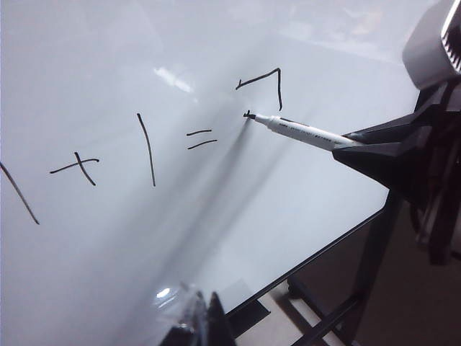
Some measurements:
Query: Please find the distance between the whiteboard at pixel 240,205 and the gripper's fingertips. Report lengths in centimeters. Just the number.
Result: 28.7
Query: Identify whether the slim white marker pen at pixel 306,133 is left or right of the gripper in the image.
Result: right
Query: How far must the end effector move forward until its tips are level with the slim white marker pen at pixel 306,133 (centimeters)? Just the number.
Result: 20.6
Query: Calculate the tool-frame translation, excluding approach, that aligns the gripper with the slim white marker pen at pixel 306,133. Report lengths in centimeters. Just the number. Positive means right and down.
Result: (6.9, 3.0)
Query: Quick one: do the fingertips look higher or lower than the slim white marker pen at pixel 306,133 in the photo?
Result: lower
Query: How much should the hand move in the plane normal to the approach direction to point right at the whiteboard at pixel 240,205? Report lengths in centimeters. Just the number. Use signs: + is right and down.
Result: (1.2, 13.8)
